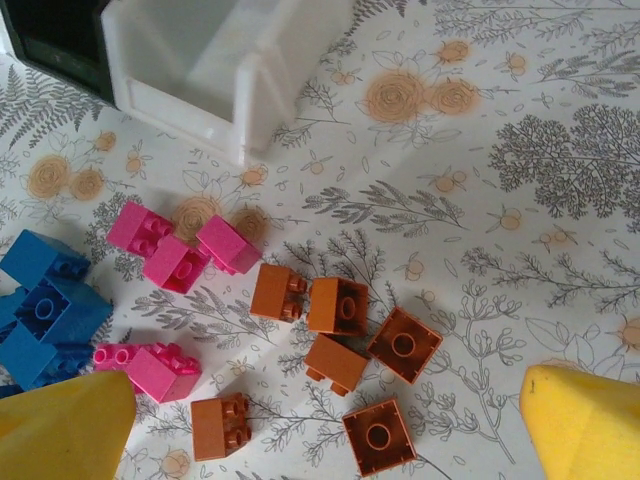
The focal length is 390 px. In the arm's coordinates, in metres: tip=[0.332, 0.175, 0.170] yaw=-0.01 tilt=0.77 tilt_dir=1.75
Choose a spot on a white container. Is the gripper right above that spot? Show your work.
White container: at (214, 72)
Going straight down, the gripper lands at: (373, 375)
Error right in the picture ≈ -0.116 m
Error up in the picture ≈ 0.240 m
Picture right, in the arm's axes = (cos(yaw), sin(yaw)) = (cos(-0.01), sin(-0.01)) = (1.000, -0.010)
Picture up, in the arm's axes = (-sin(yaw), cos(yaw)) = (0.010, 1.000)
Move = error right × picture right + error up × picture up = -0.116 × (1.000, -0.010) + 0.240 × (0.010, 1.000) = (-0.114, 0.241) m
New position = tip + move = (0.332, 0.175) + (-0.114, 0.241) = (0.218, 0.416) m
Distance to move = √((-0.114)² + 0.241²) = 0.267 m
Lined up (within 0.02 m)? 0.267 ≥ 0.02, so no
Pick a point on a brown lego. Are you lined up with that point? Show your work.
Brown lego: at (405, 345)
Going straight down, the gripper lands at: (373, 375)
Error right in the picture ≈ 0.020 m
Error up in the picture ≈ 0.016 m
Picture right, in the arm's axes = (cos(yaw), sin(yaw)) = (cos(-0.01), sin(-0.01)) = (1.000, -0.010)
Picture up, in the arm's axes = (-sin(yaw), cos(yaw)) = (0.010, 1.000)
Move = error right × picture right + error up × picture up = 0.020 × (1.000, -0.010) + 0.016 × (0.010, 1.000) = (0.020, 0.016) m
New position = tip + move = (0.332, 0.175) + (0.020, 0.016) = (0.352, 0.191) m
Distance to move = √(0.020² + 0.016²) = 0.026 m
Lined up (within 0.02 m)? 0.026 ≥ 0.02, so no
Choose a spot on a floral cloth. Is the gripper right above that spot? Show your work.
Floral cloth: at (454, 169)
Going straight down, the gripper lands at: (373, 375)
Error right in the picture ≈ 0.063 m
Error up in the picture ≈ 0.131 m
Picture right, in the arm's axes = (cos(yaw), sin(yaw)) = (cos(-0.01), sin(-0.01)) = (1.000, -0.010)
Picture up, in the arm's axes = (-sin(yaw), cos(yaw)) = (0.010, 1.000)
Move = error right × picture right + error up × picture up = 0.063 × (1.000, -0.010) + 0.131 × (0.010, 1.000) = (0.064, 0.130) m
New position = tip + move = (0.332, 0.175) + (0.064, 0.130) = (0.396, 0.305) m
Distance to move = √(0.064² + 0.130²) = 0.145 m
Lined up (within 0.02 m)? 0.145 ≥ 0.02, so no
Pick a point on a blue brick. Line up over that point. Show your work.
Blue brick: at (63, 310)
Going straight down, the gripper lands at: (373, 375)
Error right in the picture ≈ -0.187 m
Error up in the picture ≈ 0.042 m
Picture right, in the arm's axes = (cos(yaw), sin(yaw)) = (cos(-0.01), sin(-0.01)) = (1.000, -0.010)
Picture up, in the arm's axes = (-sin(yaw), cos(yaw)) = (0.010, 1.000)
Move = error right × picture right + error up × picture up = -0.187 × (1.000, -0.010) + 0.042 × (0.010, 1.000) = (-0.187, 0.044) m
New position = tip + move = (0.332, 0.175) + (-0.187, 0.044) = (0.145, 0.219) m
Distance to move = √((-0.187)² + 0.044²) = 0.192 m
Lined up to begin with (within 0.02 m)? 0.192 ≥ 0.02, so no
